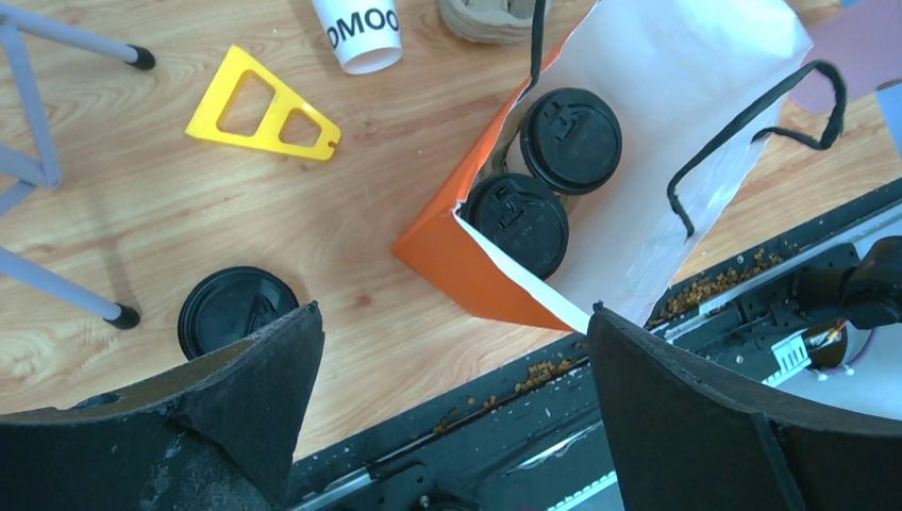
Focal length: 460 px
[INFO] fingertip-to-bag seen at [690, 63] lateral offset: 161 mm right
[INFO] tool tip to the takeout coffee seen at [565, 146] along axis: 227 mm
[INFO] the yellow triangle seen at [239, 66] left-right offset from the fingertips: 204 mm left
[INFO] required lateral move for the black lid seen at [239, 298]: left
[INFO] the takeout coffee seen at [565, 146] left-right relation to gripper: right
[INFO] the bag seen at [690, 63] forward distance from tips along the approach axis: 225 mm
